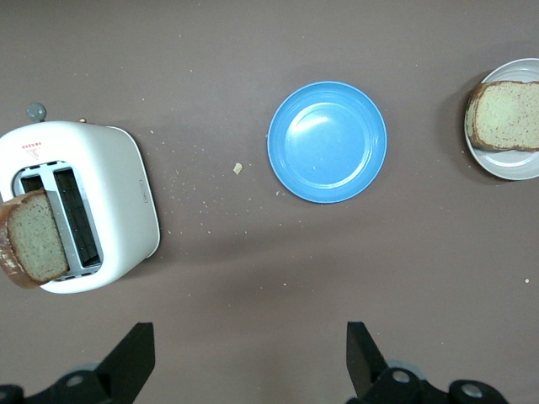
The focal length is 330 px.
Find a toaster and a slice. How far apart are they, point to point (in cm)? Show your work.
Toaster: pixel (87, 164), depth ≈ 40.1 cm
Slice: pixel (32, 254), depth ≈ 36.7 cm
Offset in the image plane ≈ 11.5 cm
Depth offset = 40.1 - 36.7 = 3.4 cm
Straight-line distance = sqrt(offset in the image plane^2 + depth offset^2) = sqrt(11.5^2 + 3.4^2) = 12.0 cm
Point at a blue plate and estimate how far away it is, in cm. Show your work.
Pixel: (326, 136)
Opposite edges: (327, 82), (327, 203)
Span in the image = 203 - 82 = 121 px
Actual span ≈ 20.0 cm
Distance = focal length * actual span / span in the image = 330 * 20.0 / 121 = 54.5 cm
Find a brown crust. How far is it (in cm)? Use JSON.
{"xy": [10, 264], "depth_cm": 34.4}
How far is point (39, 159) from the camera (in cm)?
39.8
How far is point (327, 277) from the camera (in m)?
0.60
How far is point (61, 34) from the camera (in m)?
0.53
